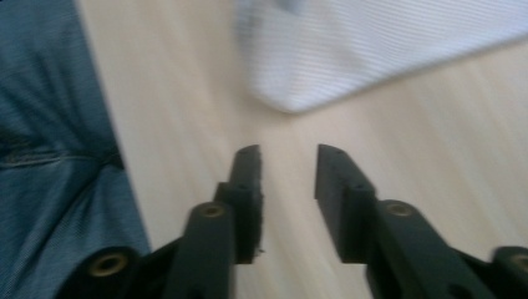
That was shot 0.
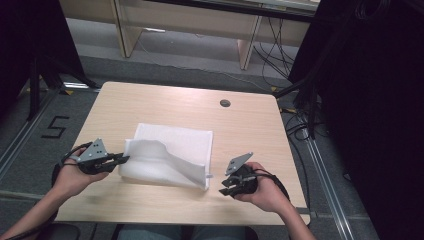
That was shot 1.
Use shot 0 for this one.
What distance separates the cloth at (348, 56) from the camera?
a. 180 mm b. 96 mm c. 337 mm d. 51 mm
a.
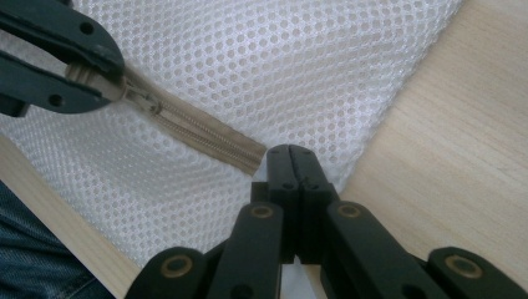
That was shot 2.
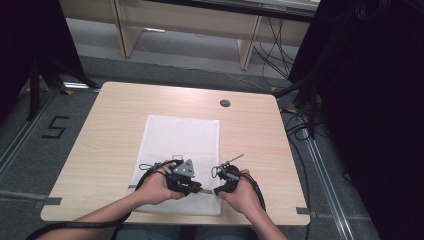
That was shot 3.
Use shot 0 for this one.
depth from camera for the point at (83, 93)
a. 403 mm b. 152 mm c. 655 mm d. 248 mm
d.
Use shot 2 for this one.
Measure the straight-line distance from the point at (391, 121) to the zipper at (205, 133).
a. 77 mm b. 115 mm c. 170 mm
a.
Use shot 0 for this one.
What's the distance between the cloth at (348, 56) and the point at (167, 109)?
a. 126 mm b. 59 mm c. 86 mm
a.
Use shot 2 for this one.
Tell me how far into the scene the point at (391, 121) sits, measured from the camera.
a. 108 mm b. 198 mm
a.
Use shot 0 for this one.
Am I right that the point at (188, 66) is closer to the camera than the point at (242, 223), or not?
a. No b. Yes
a.
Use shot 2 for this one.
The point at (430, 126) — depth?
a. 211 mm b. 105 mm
b.
